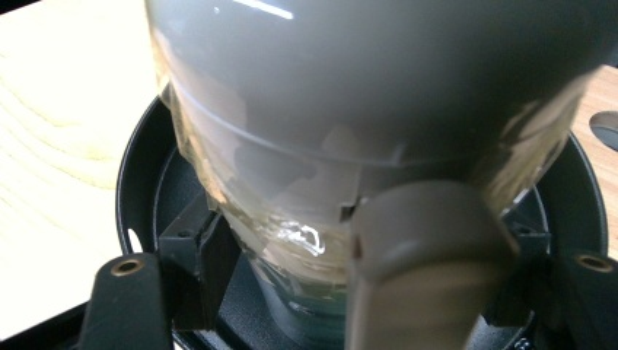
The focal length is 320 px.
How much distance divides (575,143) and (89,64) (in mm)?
372

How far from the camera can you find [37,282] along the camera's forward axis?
17.2 centimetres

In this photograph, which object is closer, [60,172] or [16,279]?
[16,279]

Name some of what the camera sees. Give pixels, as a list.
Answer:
- clear glass jug [350,131]

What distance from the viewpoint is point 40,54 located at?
0.964ft

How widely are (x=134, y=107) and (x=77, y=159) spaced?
0.192ft

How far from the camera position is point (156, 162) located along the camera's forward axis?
195mm

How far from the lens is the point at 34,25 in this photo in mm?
324

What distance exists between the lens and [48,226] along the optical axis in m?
0.191

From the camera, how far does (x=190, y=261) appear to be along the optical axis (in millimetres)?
69

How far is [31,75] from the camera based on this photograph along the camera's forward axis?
27.7 cm

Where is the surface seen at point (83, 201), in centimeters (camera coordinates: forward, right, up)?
(20.1, -14.4, -1.7)

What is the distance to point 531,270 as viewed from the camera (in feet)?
0.230

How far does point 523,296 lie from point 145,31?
0.370 metres

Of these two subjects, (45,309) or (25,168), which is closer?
(45,309)

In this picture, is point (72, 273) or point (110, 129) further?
point (110, 129)

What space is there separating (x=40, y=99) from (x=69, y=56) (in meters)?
0.060

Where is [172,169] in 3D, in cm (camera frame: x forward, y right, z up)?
(20.6, -8.8, 0.3)
